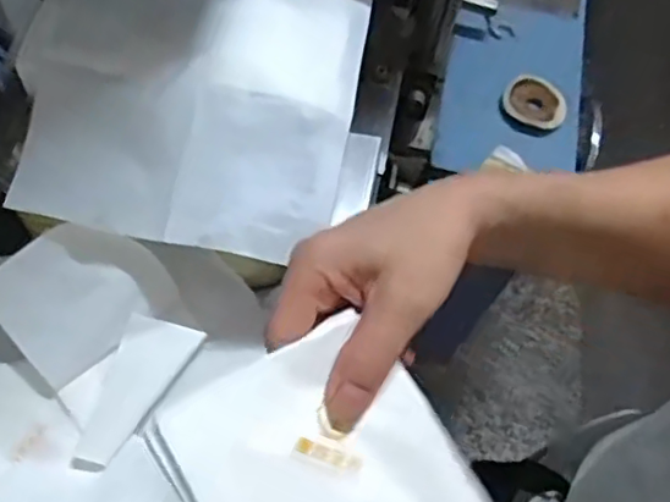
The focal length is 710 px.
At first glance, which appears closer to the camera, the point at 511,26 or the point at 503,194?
the point at 503,194

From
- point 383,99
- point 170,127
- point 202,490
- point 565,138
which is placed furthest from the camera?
point 565,138

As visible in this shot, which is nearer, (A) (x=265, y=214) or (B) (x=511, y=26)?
(A) (x=265, y=214)

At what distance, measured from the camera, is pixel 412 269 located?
0.324 m

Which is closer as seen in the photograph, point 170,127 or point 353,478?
point 353,478

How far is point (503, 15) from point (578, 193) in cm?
61.3

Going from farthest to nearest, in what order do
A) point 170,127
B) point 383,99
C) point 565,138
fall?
1. point 565,138
2. point 383,99
3. point 170,127

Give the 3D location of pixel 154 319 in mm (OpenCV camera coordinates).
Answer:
(-133, 50, 511)

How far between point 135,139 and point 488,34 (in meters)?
0.575

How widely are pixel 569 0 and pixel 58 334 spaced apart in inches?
30.75

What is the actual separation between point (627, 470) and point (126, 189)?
36.3 centimetres

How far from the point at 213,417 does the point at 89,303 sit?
22.7cm

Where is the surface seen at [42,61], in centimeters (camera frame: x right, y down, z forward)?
(-20.9, -13.5, 50.3)

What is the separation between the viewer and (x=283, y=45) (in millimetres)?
519

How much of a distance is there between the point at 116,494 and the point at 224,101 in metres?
0.277

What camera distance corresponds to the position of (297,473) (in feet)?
1.002

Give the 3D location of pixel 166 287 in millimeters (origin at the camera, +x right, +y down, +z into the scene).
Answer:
(-125, 27, 519)

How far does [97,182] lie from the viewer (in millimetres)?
483

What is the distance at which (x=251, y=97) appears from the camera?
1.643 feet

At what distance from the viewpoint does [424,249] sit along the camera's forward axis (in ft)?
1.086

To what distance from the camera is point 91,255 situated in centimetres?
48.8

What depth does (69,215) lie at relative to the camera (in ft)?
1.547

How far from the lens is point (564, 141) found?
2.793 ft
